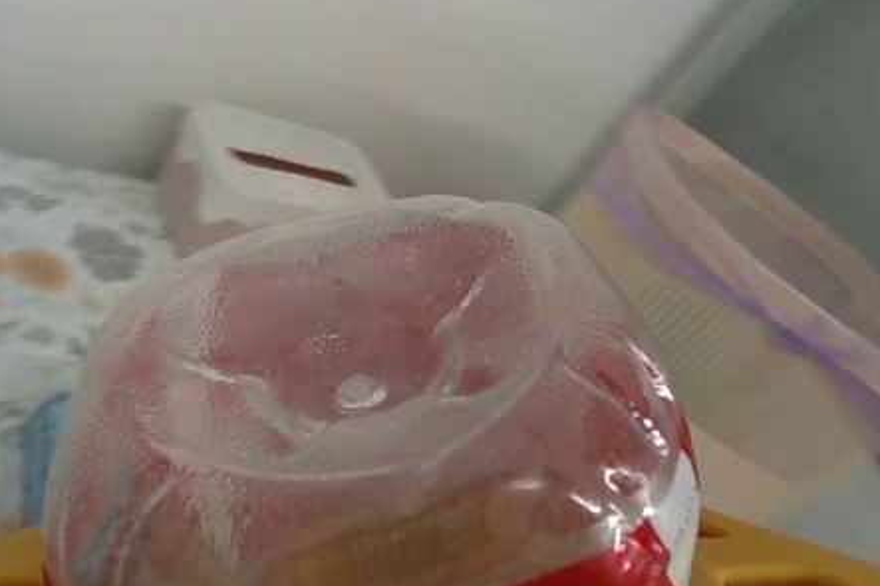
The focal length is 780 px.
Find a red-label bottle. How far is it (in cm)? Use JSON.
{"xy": [364, 441], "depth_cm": 6.5}
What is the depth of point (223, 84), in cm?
71.1
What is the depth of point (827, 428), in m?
0.456
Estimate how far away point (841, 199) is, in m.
0.837
